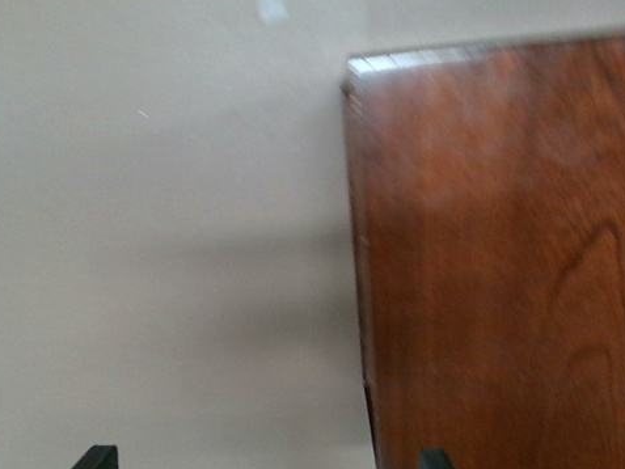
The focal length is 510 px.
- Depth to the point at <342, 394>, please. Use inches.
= 23.1
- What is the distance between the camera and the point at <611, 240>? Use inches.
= 13.0
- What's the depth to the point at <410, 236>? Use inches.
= 13.0
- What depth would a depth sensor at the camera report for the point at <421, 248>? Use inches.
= 13.1
